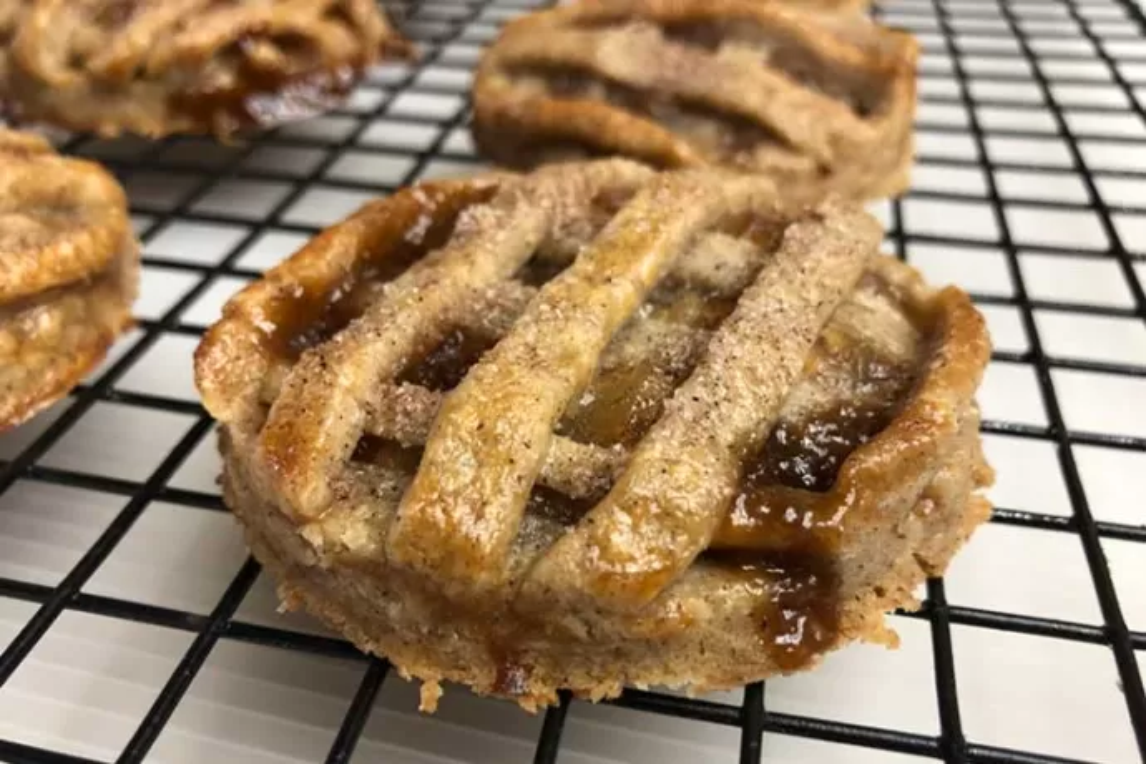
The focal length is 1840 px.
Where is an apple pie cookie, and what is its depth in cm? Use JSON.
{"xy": [602, 432], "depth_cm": 17.7}
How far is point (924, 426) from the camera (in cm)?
17.3
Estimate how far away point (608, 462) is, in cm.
17.0
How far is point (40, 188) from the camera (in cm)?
21.8
